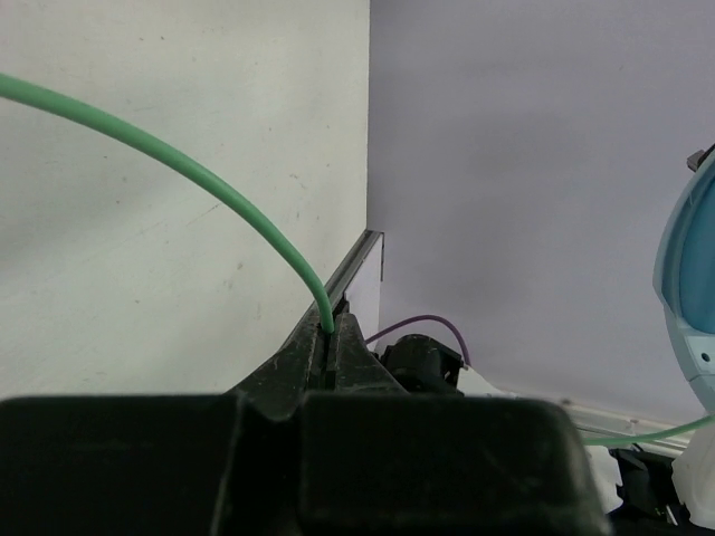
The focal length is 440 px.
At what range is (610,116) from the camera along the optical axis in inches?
21.25

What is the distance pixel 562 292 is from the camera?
2.210 ft

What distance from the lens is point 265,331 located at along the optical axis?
0.357m

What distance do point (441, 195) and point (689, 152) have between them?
1.009 ft

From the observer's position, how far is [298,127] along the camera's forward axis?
0.361 metres

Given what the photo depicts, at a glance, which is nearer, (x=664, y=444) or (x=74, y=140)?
(x=74, y=140)

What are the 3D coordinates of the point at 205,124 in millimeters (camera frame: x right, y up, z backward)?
(-80, 82, -243)

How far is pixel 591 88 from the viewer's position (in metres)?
0.531

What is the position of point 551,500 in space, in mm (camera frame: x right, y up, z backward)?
(14, -16, -30)

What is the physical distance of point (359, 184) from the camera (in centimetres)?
56.0

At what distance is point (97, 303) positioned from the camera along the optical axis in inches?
7.46

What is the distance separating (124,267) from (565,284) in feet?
2.087

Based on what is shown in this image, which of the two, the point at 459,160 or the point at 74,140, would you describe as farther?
the point at 459,160

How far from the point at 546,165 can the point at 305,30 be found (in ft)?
1.284

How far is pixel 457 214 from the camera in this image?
661 mm

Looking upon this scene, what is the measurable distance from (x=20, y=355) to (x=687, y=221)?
285 mm

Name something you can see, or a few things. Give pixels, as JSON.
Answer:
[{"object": "cable", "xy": [200, 179]}]

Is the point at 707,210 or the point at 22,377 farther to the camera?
the point at 707,210
